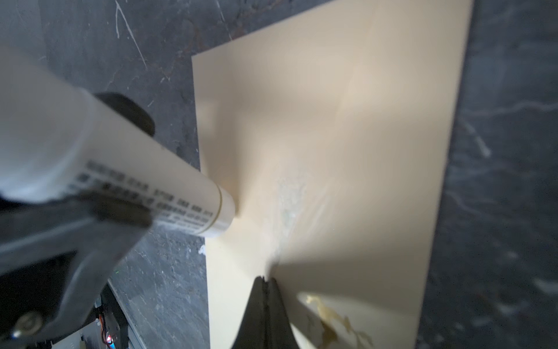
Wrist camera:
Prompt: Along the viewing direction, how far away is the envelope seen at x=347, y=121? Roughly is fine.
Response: ~6 centimetres

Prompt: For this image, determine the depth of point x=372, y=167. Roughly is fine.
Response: ~6 centimetres

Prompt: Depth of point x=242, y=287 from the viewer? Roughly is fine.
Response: ~11 centimetres

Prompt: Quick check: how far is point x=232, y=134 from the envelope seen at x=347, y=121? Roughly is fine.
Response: ~6 centimetres

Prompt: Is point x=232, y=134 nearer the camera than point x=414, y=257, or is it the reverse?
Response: point x=414, y=257

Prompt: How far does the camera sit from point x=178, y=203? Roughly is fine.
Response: ~6 centimetres

